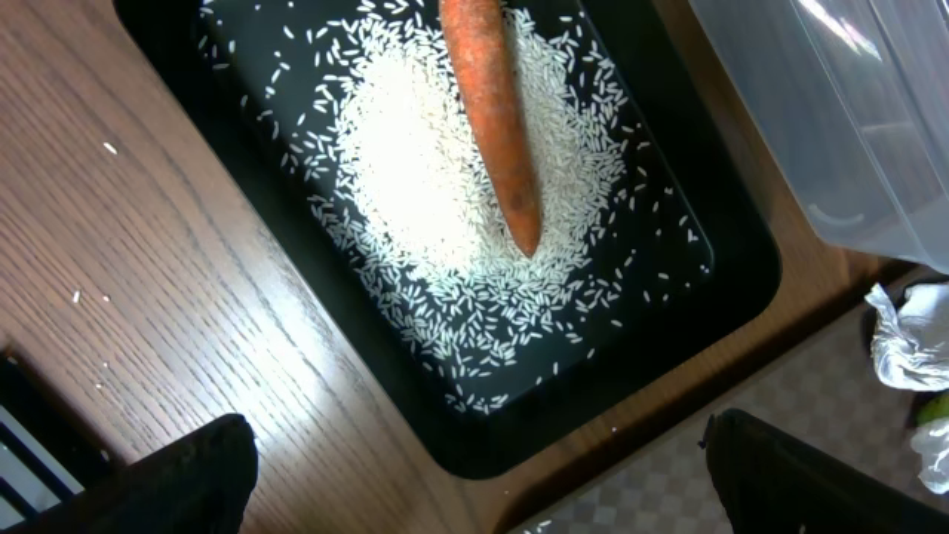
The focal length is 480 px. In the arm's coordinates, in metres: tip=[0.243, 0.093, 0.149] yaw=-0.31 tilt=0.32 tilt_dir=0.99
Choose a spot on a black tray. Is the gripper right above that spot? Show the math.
Black tray: at (476, 444)
Where the gripper would land: (448, 289)
Gap right in the picture ≈ 0.014 m
Gap up in the picture ≈ -0.080 m
Picture right, in the arm's axes = (cos(yaw), sin(yaw)) = (cos(-0.31), sin(-0.31)) = (0.952, -0.305)
Picture up, in the arm's axes = (-sin(yaw), cos(yaw)) = (0.305, 0.952)
Move = gap right × picture right + gap up × picture up = 0.014 × (0.952, -0.305) + (-0.080) × (0.305, 0.952) = (-0.011, -0.080) m
Goal = tip + move = (0.243, 0.093) + (-0.011, -0.080) = (0.232, 0.013) m
Length of the move = √((-0.011)² + (-0.080)²) = 0.081 m
Lined up (within 0.02 m)? 0.081 ≥ 0.02, so no
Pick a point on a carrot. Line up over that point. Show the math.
Carrot: at (472, 24)
Where the gripper would land: (448, 289)
Gap right in the picture ≈ 0.008 m
Gap up in the picture ≈ 0.120 m
Picture right, in the arm's axes = (cos(yaw), sin(yaw)) = (cos(-0.31), sin(-0.31)) = (0.952, -0.305)
Picture up, in the arm's axes = (-sin(yaw), cos(yaw)) = (0.305, 0.952)
Move = gap right × picture right + gap up × picture up = 0.008 × (0.952, -0.305) + 0.120 × (0.305, 0.952) = (0.044, 0.112) m
Goal = tip + move = (0.243, 0.093) + (0.044, 0.112) = (0.287, 0.205) m
Length of the move = √(0.044² + 0.112²) = 0.120 m
Already lined up (within 0.02 m)? 0.120 ≥ 0.02, so no
